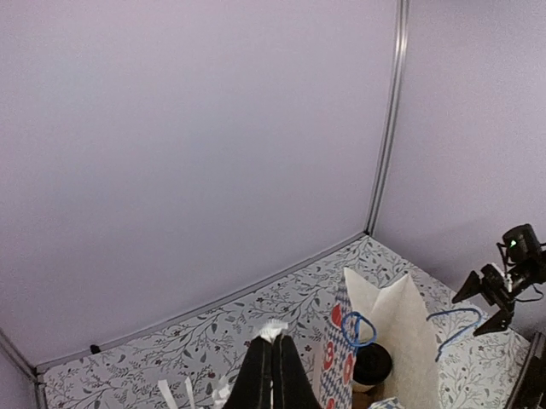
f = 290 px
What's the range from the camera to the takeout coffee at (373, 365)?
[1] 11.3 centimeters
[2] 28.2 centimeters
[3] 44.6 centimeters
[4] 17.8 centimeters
3
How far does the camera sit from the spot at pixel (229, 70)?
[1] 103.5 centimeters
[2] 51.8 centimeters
2
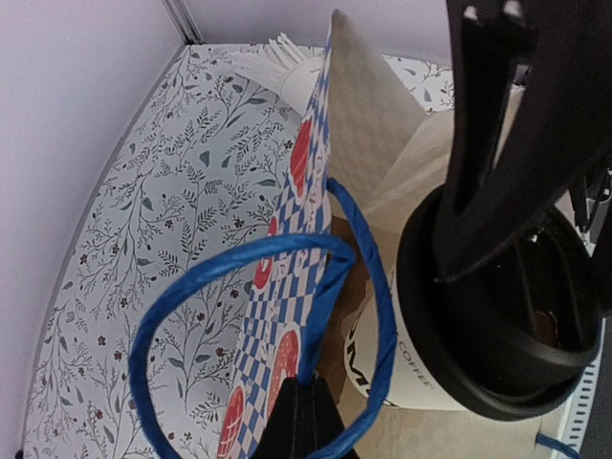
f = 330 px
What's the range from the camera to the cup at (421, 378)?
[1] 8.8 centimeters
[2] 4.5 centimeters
1
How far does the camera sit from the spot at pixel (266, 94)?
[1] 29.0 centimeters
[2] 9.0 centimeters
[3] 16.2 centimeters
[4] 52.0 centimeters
4
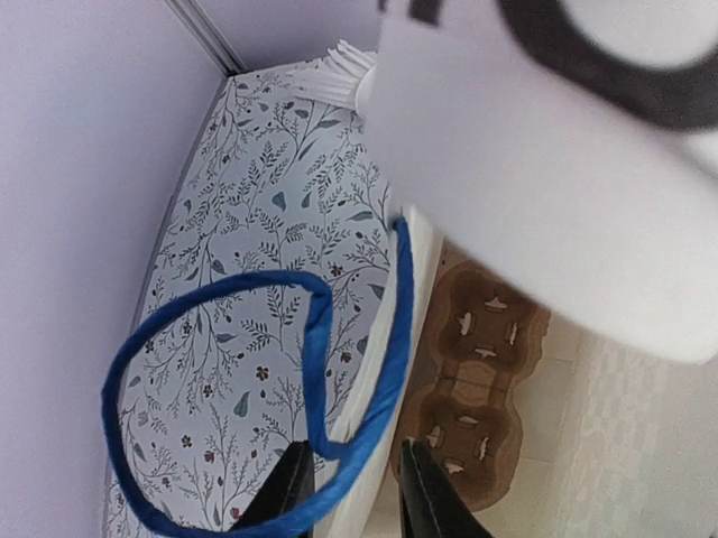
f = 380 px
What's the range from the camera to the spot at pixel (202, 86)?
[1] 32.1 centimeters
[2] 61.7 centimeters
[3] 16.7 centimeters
2
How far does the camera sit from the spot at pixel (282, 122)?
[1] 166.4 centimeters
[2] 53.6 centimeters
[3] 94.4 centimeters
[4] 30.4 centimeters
2
